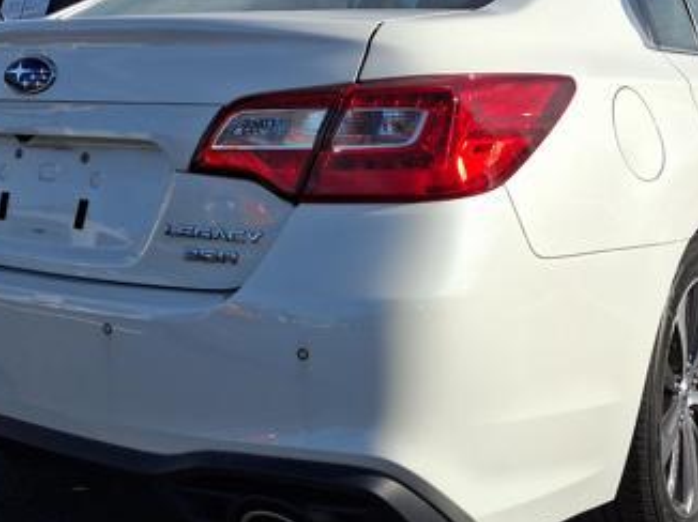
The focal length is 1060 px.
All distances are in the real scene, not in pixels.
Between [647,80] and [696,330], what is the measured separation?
644mm

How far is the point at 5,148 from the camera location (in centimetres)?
219

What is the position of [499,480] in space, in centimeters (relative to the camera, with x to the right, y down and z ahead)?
(26, 38, 188)

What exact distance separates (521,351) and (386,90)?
51 cm

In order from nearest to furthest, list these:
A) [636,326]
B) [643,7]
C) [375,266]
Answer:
[375,266]
[636,326]
[643,7]

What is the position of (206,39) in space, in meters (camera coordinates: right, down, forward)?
(-0.26, -0.41, 1.96)

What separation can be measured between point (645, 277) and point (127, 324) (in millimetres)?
1013

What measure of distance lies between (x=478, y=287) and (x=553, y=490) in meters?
0.47

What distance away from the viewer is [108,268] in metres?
1.98

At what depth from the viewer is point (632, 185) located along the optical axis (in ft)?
6.86

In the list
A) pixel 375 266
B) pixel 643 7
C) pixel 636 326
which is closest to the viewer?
pixel 375 266

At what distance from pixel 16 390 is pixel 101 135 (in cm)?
52

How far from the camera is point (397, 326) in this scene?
5.67ft

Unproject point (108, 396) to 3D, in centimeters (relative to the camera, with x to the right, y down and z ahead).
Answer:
(-43, 24, 195)

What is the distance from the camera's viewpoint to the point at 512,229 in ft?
5.98

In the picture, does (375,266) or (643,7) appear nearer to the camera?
(375,266)

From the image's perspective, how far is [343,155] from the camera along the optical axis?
5.92 ft

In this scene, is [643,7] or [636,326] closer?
[636,326]

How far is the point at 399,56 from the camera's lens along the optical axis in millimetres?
1837

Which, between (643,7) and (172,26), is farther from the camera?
(643,7)

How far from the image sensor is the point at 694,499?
2.57m

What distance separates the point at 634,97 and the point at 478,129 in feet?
1.72

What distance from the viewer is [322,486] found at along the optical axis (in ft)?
5.80
